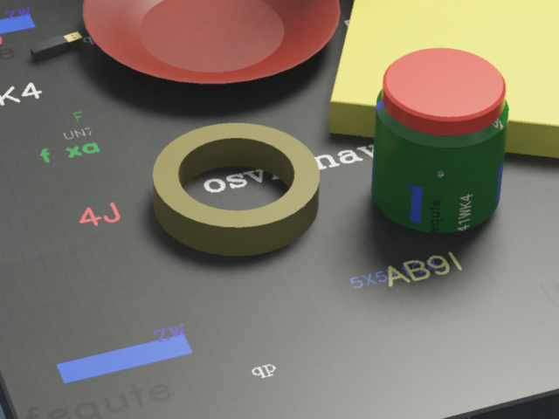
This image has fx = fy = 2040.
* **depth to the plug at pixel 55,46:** 4.8 feet
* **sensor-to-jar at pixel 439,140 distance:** 4.2 feet
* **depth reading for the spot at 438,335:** 4.1 feet
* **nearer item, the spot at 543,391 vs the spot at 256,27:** the spot at 543,391
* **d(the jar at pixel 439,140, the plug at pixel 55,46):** 1.1 feet
